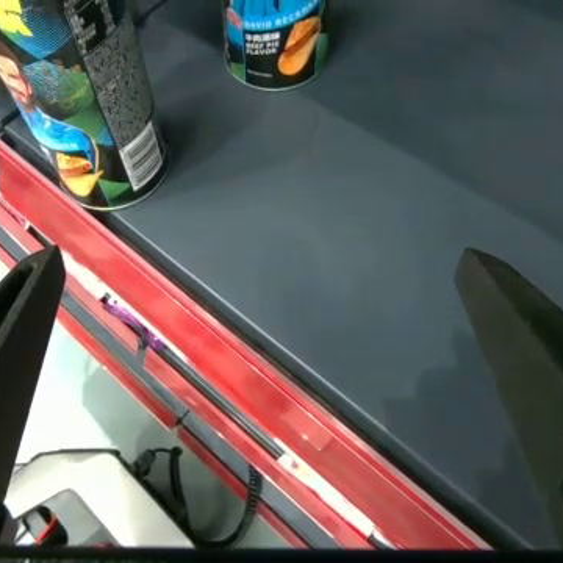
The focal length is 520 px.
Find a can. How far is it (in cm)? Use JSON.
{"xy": [58, 44], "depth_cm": 19.9}
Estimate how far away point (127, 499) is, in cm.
89.8
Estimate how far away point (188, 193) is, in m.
0.296
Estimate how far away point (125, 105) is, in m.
0.240
